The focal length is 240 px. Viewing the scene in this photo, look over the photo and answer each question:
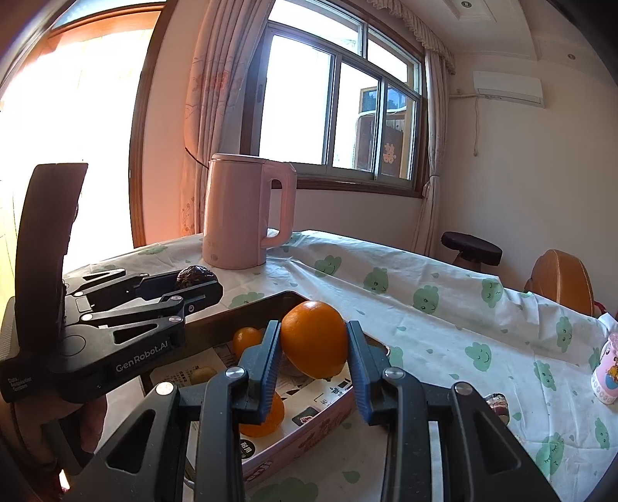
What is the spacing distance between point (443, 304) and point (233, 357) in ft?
1.032

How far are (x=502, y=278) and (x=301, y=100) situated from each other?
92.55 inches

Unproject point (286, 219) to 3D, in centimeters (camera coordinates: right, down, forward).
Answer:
(-4.6, -8.5, 42.7)

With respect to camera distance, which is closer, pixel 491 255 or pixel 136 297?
pixel 136 297

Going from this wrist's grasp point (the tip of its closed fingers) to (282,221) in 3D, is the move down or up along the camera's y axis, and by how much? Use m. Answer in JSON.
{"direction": "up", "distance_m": 0.118}

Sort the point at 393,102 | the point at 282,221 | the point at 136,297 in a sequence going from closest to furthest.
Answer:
the point at 136,297, the point at 282,221, the point at 393,102

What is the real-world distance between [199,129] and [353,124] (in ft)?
3.803

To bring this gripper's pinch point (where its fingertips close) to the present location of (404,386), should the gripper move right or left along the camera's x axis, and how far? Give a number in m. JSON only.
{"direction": "right", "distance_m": 0.030}

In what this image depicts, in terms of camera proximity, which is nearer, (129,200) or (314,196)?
(129,200)

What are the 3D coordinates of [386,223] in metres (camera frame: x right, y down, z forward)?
(0.631, -0.355, 1.907)

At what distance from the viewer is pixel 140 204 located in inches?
33.18

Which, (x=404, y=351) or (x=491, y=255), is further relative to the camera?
(x=491, y=255)

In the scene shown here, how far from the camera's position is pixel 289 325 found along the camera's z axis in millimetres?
110

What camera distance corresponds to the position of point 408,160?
2011 millimetres

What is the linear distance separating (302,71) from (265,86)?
35.4 cm

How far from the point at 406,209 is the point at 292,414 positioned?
215.5 centimetres

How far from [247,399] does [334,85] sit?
5.636 feet

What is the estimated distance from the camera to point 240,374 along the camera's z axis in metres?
0.076

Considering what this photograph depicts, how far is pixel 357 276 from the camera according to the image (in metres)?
0.418

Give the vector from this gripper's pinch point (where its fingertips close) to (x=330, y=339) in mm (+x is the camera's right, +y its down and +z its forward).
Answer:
(7, -3, -26)

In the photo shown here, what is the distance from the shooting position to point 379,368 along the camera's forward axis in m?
0.080

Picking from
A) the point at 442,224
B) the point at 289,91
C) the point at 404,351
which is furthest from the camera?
the point at 442,224

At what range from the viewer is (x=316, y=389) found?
0.203 meters

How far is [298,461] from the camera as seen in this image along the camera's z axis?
133 millimetres

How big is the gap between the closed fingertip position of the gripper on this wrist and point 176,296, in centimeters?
9.2

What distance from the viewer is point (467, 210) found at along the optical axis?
6.540 feet

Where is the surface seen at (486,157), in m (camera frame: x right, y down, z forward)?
(1.749, -1.086, 1.703)
